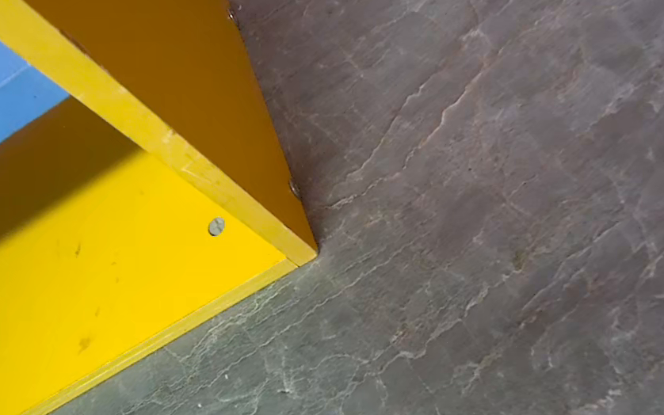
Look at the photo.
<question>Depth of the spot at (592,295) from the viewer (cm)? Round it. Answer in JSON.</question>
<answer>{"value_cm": 20}</answer>
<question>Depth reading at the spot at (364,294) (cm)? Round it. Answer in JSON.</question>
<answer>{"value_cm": 25}</answer>
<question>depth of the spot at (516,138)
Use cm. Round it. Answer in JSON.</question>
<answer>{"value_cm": 25}</answer>
